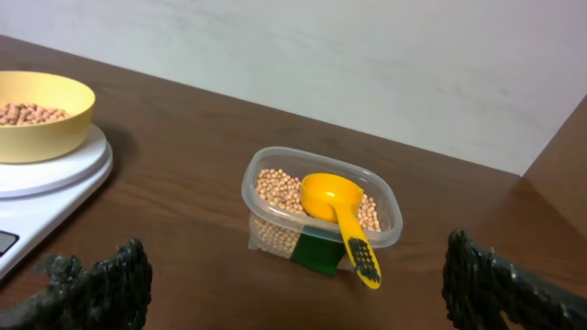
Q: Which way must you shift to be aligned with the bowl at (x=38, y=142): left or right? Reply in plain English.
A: With the gripper as reference, the bowl at (x=38, y=142) sits to the left.
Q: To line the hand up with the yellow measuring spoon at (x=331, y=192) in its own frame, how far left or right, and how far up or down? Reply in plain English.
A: In the gripper frame, pointing the fingers straight at the yellow measuring spoon at (x=331, y=192) calls for a shift of 0.042 metres right and 0.088 metres down.
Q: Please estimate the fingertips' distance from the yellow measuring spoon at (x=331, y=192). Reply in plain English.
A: The yellow measuring spoon at (x=331, y=192) lies roughly 0.224 metres from the fingertips.
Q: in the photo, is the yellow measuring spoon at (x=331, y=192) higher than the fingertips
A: Yes.
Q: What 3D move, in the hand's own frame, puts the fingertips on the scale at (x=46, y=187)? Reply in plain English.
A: The fingertips will meet the scale at (x=46, y=187) after a gripper-frame move of 0.218 metres left, 0.057 metres down and 0.156 metres forward.
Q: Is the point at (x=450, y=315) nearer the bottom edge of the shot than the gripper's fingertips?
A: Yes.
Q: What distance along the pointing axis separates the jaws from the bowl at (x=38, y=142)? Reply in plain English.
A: Along the gripper's pointing direction, the bowl at (x=38, y=142) lies ahead of the fingertips by 0.163 metres.
